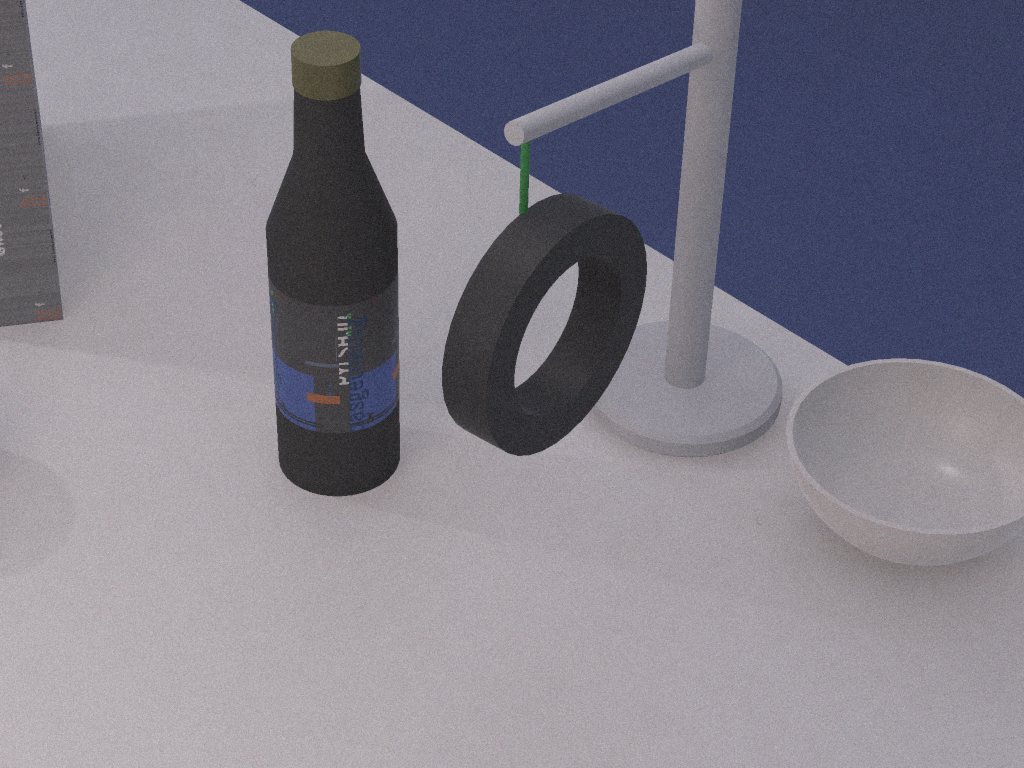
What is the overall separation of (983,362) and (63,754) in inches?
65.23

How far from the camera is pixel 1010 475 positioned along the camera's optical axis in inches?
41.96

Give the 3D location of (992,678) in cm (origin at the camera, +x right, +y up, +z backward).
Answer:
(21.4, -13.1, -98.8)

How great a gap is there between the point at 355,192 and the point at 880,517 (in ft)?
0.984

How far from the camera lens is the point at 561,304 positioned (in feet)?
3.934

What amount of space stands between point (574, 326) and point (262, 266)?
0.276 metres

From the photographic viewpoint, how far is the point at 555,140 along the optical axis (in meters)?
2.760

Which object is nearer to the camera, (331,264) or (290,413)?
(331,264)

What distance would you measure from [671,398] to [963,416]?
0.474ft

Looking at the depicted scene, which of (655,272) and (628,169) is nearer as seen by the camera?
(655,272)

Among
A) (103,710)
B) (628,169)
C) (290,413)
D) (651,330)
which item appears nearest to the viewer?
(103,710)

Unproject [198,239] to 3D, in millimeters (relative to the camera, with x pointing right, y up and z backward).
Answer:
(-175, 81, -1239)

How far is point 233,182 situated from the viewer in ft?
4.213

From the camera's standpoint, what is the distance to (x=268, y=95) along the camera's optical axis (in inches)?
53.54

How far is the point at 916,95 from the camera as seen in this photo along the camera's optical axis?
2864mm

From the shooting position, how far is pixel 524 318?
923 mm

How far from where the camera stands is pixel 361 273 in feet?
3.264
